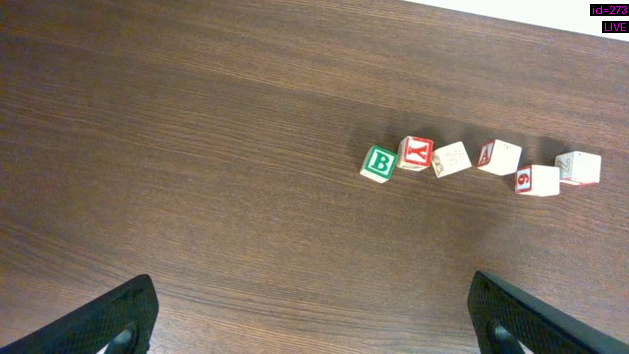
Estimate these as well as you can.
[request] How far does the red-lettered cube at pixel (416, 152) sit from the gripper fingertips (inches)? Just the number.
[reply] 11.3
